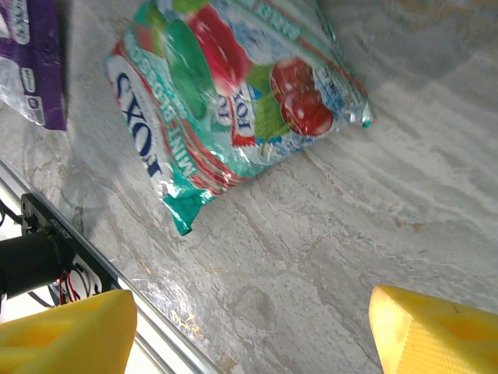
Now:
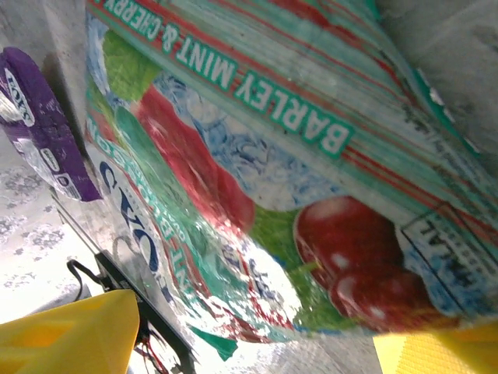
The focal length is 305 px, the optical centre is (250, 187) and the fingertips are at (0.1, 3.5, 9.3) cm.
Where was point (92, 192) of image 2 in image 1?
[57, 122]
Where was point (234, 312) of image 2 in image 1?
[215, 152]
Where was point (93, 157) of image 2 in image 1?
[113, 69]
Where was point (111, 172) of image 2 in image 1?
[127, 80]
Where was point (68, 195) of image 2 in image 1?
[32, 119]
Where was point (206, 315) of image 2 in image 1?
[191, 169]
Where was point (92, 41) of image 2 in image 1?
out of view
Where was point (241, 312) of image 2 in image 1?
[221, 148]
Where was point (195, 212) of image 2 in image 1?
[210, 81]
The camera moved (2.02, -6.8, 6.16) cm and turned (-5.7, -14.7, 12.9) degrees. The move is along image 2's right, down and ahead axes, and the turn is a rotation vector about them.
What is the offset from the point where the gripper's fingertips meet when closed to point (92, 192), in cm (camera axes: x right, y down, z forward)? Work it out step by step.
Same point in image 1: (57, 122)
Lens distortion: small
Corrected for the turn = (57, 122) rotated by (5.7, 14.7, -12.9) degrees = (139, 132)
Disparity in y = 132 - 192 = -60 px
Pixels from centre = 132 - 187 = -55 px
Depth = (focal length * move down - pixels from centre * move ahead) / disparity = (305 * (-6.8) - (-55) * 6.16) / (-60) = (-2074 - (-338.8)) / (-60) = -1735.2 / (-60) = 28.9 cm
Right of the camera = (x - centre x) * depth / focal length = (92 - 250) * 28.9 / 305 = -15.0 cm
Down from the camera = (y - centre y) * depth / focal length = (192 - 187) * 28.9 / 305 = 0.5 cm
Offset = (right, down, depth) - fingertips = (-15.0, 0.5, 28.9) - (0.1, 3.5, 9.3) = (-15.1, -3.0, 19.6) cm
Would closing now pinch that exact spot? no
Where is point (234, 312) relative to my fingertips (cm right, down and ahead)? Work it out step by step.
Same point in image 1: (215, 152)
Lens distortion: small
Corrected for the turn = (215, 152) rotated by (5.7, 14.7, -12.9) degrees = (283, 121)
Disparity in y = 121 - 312 = -191 px
Pixels from centre = 121 - 187 = -66 px
Depth = (focal length * move down - pixels from centre * move ahead) / disparity = (305 * (-6.8) - (-66) * 6.16) / (-191) = (-2074 - (-406.56)) / (-191) = -1667.44 / (-191) = 8.7 cm
Right of the camera = (x - centre x) * depth / focal length = (234 - 250) * 8.7 / 305 = -0.5 cm
Down from the camera = (y - centre y) * depth / focal length = (312 - 187) * 8.7 / 305 = 3.6 cm
Offset = (right, down, depth) - fingertips = (-0.5, 3.6, 8.7) - (0.1, 3.5, 9.3) = (-0.6, 0.1, -0.6) cm
Would closing now pinch that exact spot? yes
